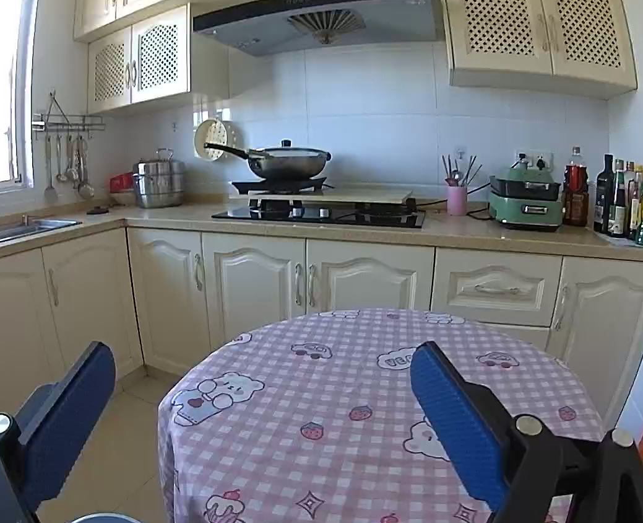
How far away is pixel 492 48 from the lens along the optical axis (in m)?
1.11

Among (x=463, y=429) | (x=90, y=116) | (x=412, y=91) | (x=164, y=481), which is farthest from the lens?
(x=90, y=116)

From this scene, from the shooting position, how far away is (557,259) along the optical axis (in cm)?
99.3

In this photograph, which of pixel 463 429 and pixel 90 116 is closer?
pixel 463 429

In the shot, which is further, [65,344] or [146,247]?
[146,247]

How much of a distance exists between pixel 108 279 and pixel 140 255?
0.17 meters

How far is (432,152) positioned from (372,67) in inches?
18.46

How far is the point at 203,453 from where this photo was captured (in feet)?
1.19

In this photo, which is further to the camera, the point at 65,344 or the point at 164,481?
the point at 65,344

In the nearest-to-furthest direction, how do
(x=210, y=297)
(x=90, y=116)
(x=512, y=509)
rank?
(x=512, y=509) → (x=210, y=297) → (x=90, y=116)

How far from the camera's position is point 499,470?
75 millimetres

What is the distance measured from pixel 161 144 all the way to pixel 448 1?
169.6 cm

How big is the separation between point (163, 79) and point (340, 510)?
1.84 m

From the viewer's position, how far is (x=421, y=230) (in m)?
1.16

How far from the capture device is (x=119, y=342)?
4.939 feet

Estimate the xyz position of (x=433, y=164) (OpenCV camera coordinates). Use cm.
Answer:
(50.1, -41.3, 159.2)

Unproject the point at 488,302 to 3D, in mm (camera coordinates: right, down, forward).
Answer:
(518, 128, 1095)

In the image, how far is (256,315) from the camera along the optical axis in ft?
4.51

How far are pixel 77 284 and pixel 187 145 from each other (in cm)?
103.9

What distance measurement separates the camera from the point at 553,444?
0.07 meters

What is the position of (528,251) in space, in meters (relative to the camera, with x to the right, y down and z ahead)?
(0.622, -0.021, 1.019)

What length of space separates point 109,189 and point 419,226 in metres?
1.75

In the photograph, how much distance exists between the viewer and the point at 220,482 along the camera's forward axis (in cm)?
32.5
